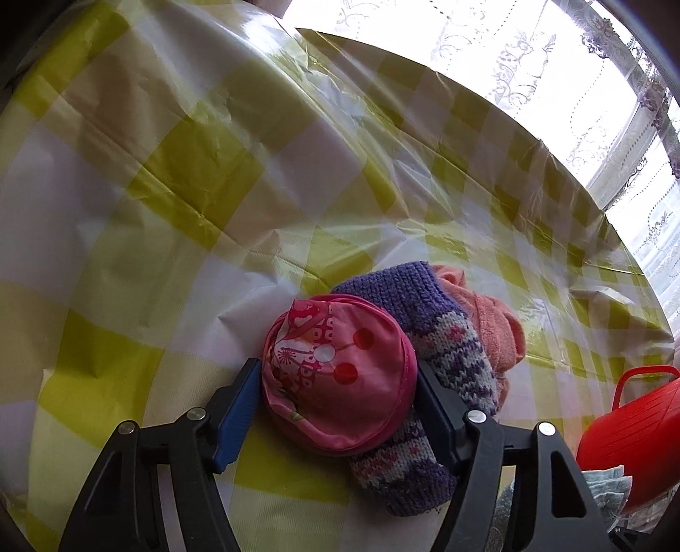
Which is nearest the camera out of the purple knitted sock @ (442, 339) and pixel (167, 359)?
pixel (167, 359)
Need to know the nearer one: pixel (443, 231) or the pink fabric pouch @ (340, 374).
the pink fabric pouch @ (340, 374)
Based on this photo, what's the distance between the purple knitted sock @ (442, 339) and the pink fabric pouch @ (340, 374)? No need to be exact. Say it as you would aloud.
five centimetres
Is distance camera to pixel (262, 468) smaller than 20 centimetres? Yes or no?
yes
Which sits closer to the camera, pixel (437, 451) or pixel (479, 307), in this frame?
pixel (437, 451)
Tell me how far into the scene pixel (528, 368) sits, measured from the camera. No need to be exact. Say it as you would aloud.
nineteen centimetres
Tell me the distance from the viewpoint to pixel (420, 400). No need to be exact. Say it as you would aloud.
ten centimetres
